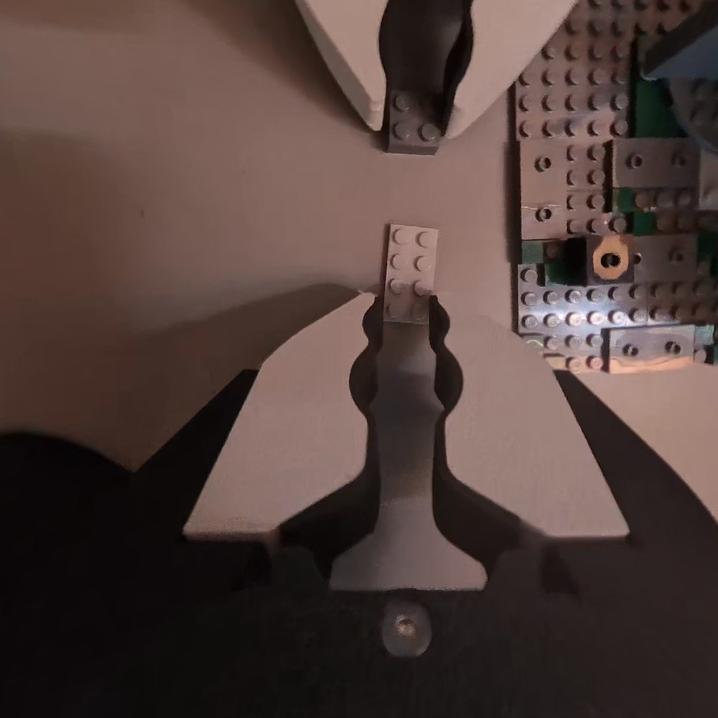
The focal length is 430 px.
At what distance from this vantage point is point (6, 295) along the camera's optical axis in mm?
146

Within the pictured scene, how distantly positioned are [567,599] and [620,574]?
1.2cm

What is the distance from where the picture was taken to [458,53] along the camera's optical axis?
0.348 ft

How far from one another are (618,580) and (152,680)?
0.06 metres

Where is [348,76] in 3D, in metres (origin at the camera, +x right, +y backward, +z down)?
(-0.002, -0.111, -0.077)

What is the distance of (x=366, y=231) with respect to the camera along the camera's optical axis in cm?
14.1

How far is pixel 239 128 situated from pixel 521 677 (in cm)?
14.9

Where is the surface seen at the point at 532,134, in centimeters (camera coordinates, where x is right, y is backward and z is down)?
(5.8, -13.0, -7.4)

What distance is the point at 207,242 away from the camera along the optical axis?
0.467 feet

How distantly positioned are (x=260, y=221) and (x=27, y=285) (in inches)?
2.90

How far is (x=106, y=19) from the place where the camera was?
129 millimetres

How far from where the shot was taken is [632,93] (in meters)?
0.13

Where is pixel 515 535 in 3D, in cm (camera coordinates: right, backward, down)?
(2.4, -6.5, 2.6)

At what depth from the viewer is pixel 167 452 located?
82 mm

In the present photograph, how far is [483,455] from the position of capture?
7.5 cm

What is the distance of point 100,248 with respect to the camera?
143mm

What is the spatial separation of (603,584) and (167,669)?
5.3 centimetres
